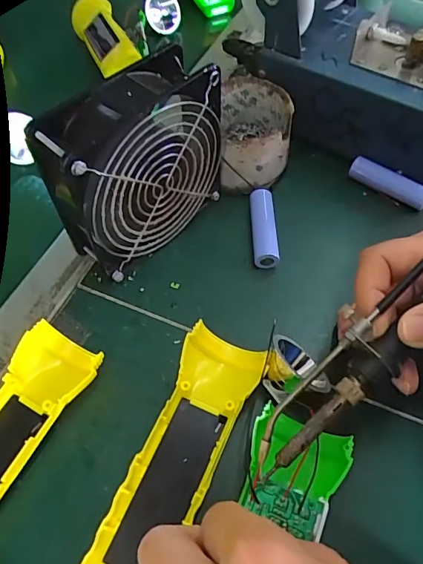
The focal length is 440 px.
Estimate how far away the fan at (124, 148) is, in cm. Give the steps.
Edges: (41, 178), (221, 79)
True size ≈ 13.9 cm
Apparent size = √((221 − 41)² + (178 − 79)²) = 205 px
Distance from the camera = focal length × true size ÷ apparent size = 440 × 13.9 ÷ 205 = 29.8 cm
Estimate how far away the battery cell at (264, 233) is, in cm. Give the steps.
Edges: (259, 188), (267, 269)
True size ≈ 6.2 cm
Apparent size = √((267 − 259)² + (269 − 188)²) = 81 px
Distance from the camera = focal length × true size ÷ apparent size = 440 × 6.2 ÷ 81 = 33.7 cm
